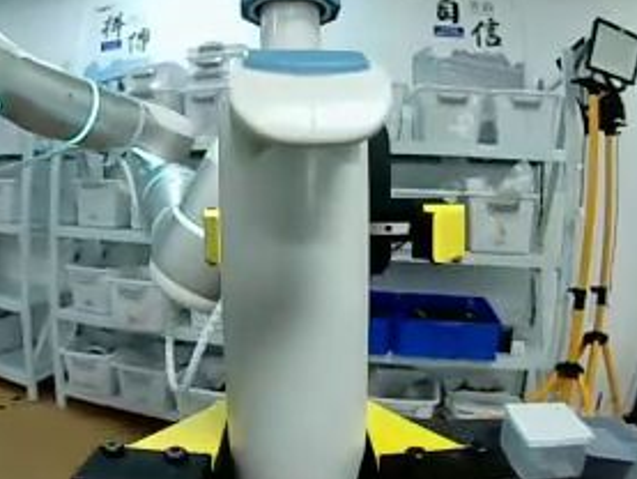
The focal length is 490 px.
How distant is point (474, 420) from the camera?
30.02 inches

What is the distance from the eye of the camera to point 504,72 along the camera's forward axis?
2258mm

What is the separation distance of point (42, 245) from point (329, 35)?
2.048 metres

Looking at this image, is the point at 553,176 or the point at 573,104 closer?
the point at 573,104

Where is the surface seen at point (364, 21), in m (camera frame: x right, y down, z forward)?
(0.251, -1.147, 2.382)

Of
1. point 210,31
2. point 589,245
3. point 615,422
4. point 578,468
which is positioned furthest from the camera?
point 210,31

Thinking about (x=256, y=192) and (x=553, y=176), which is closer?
(x=256, y=192)

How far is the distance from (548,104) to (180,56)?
196.6 centimetres

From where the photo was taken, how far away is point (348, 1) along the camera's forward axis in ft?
7.842

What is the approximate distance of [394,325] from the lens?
1873mm

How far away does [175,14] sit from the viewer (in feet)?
8.395

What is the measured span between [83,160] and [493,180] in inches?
85.47

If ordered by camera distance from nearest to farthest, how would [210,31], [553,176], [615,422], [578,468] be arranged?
[578,468]
[615,422]
[553,176]
[210,31]

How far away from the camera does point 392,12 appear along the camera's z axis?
2.354 m

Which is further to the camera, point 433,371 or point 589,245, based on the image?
point 433,371

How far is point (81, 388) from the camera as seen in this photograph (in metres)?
2.178

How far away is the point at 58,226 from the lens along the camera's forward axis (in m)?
2.157

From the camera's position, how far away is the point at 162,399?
2.057 meters

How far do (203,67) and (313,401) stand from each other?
2.129 m

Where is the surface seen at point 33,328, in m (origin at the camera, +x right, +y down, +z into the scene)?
(-1.598, 0.508, 2.364)

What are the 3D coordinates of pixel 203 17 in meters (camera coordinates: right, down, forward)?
(-0.654, -1.276, 2.532)

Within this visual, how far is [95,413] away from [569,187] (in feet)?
7.975

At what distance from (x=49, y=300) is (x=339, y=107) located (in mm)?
2824
